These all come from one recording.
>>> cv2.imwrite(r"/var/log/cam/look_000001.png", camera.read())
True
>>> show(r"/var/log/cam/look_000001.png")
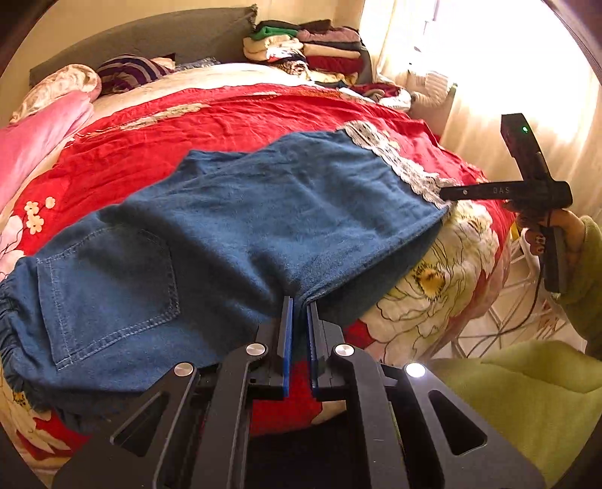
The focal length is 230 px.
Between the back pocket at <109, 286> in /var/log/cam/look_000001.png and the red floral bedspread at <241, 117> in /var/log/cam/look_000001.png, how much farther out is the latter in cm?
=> 24.4
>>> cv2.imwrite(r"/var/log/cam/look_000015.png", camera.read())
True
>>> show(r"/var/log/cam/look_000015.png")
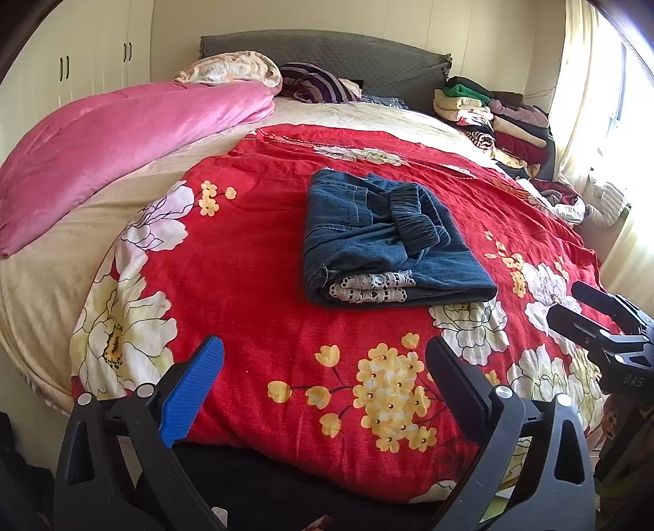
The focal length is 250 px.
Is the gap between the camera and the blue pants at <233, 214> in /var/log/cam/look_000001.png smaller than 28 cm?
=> Yes.
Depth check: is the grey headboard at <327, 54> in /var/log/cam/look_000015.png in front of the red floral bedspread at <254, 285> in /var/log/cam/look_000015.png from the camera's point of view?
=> No.
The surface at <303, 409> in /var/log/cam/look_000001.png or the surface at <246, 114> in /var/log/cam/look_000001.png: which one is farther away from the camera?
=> surface at <246, 114> in /var/log/cam/look_000001.png
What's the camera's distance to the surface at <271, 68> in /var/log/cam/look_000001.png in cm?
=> 106.6
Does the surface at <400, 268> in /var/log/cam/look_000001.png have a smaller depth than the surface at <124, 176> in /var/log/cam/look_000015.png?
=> Yes.
